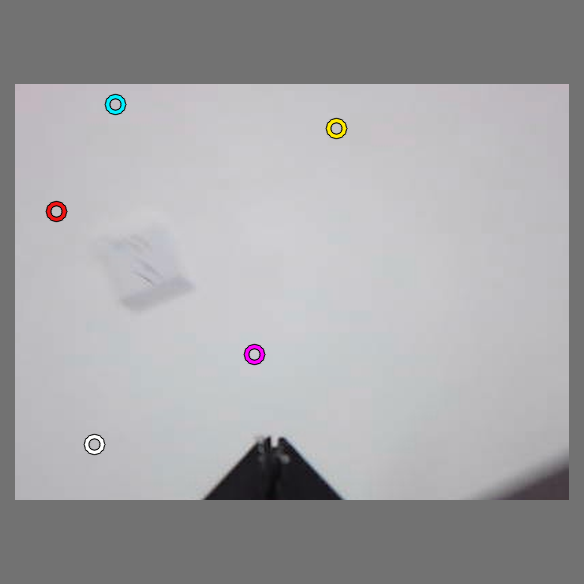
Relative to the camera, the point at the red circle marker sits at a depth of 0.736 m.
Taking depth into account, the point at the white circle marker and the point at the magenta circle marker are 0.236 m apart.
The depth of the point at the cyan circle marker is 0.743 m.
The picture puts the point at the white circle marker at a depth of 0.776 m.
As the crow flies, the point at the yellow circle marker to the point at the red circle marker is 0.365 m.
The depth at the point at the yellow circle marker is 0.825 m.
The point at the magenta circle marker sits 0.824 m from the camera.
